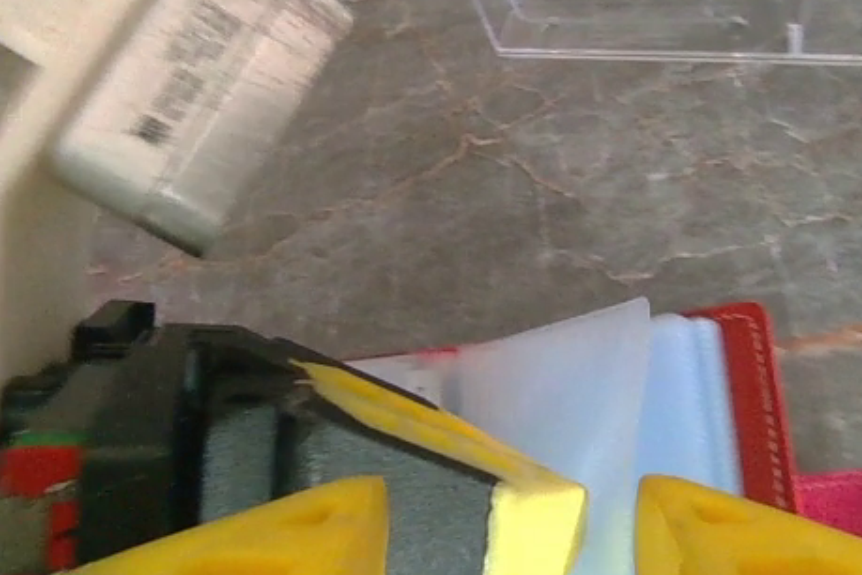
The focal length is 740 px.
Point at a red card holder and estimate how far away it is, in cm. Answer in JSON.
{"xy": [750, 374], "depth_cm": 17.3}
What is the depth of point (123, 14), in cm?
9.7
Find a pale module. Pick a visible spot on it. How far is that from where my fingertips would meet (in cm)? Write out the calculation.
Where the fingertips would meet: at (513, 512), depth ≈ 9.3 cm
Pale module: at (184, 91), depth ≈ 9.7 cm
Ahead = object depth - fingertip depth = 9.7 - 9.3 = 0.4 cm
Right of the fingertips ≈ -4.4 cm
Down from the fingertips ≈ -5.4 cm
Total distance = sqrt(ahead^2 + right^2 + down^2) = sqrt(0.4^2 + (-4.4)^2 + (-5.4)^2) = 7.0 cm
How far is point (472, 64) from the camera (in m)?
0.259
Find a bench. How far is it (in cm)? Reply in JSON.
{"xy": [466, 205], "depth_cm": 23.4}
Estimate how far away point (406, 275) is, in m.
0.232
